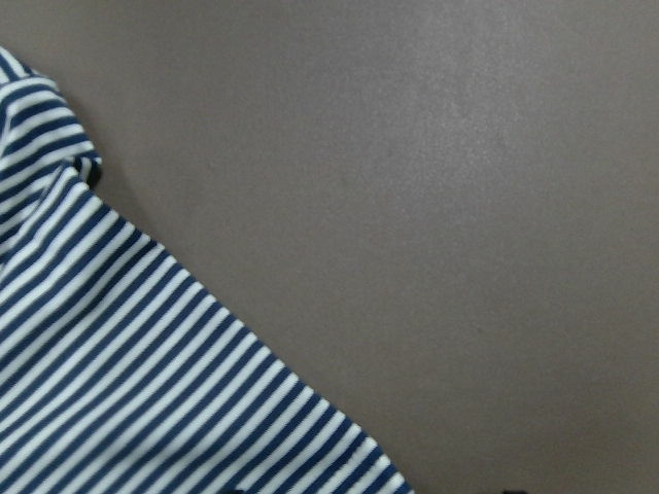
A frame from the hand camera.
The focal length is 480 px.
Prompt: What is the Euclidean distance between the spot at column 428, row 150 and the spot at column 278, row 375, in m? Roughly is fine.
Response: ~0.09 metres

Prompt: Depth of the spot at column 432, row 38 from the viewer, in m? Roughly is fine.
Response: ~0.17 metres

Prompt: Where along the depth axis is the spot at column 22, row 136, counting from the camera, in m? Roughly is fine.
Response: ~0.15 metres

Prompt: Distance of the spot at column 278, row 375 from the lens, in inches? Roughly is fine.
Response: ~6 inches

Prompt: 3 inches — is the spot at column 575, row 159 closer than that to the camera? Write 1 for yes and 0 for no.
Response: 0

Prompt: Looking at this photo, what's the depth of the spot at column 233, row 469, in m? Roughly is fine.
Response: ~0.15 metres

